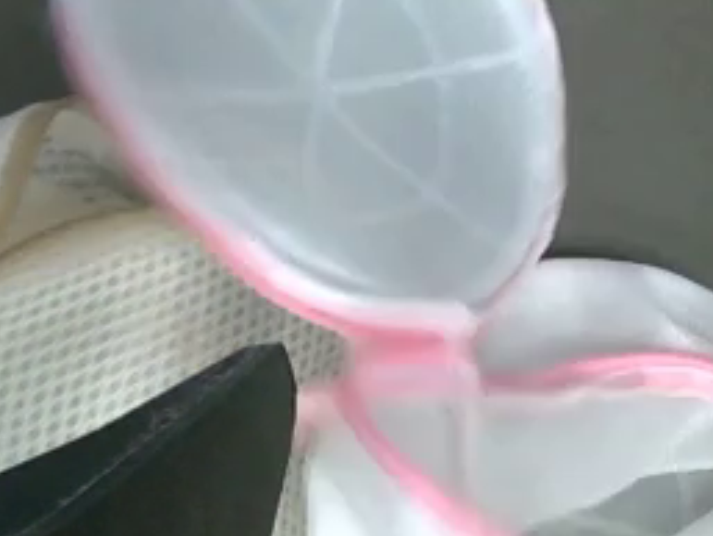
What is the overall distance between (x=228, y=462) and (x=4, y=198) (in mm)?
156

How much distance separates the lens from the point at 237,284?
311mm

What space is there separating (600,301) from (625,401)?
0.035m

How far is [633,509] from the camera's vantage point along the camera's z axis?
34.8 cm

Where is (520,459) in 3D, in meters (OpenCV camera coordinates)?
(0.048, 0.056, 0.316)

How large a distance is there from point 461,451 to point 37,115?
0.138 m

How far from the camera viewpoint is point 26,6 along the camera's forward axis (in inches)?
12.56

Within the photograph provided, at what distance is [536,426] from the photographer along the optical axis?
1.044 ft

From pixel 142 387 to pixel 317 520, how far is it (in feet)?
0.189

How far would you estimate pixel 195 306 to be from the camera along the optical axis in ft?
1.004

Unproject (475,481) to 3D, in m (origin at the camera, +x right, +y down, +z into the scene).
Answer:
(0.034, 0.060, 0.308)

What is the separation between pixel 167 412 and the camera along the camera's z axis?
0.123 m

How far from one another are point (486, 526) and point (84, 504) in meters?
0.221

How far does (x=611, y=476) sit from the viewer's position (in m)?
0.325

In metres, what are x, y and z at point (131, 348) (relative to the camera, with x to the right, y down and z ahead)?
(-0.057, 0.021, 0.301)

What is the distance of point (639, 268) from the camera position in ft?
1.144

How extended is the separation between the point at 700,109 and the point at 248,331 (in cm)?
17.2

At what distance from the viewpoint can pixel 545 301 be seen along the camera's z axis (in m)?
0.338
